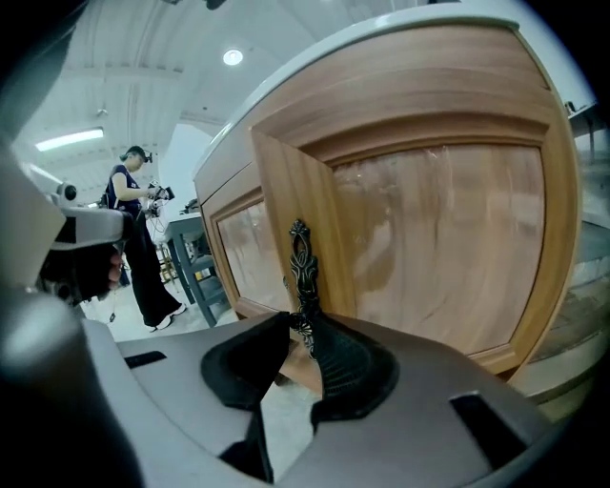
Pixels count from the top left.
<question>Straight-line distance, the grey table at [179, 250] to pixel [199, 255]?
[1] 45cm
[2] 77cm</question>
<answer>1</answer>
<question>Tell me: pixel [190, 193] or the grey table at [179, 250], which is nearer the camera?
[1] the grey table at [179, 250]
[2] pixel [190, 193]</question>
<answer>1</answer>
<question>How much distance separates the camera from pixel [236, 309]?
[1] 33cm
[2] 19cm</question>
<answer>1</answer>
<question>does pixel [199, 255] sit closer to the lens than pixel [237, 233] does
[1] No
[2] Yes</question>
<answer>1</answer>
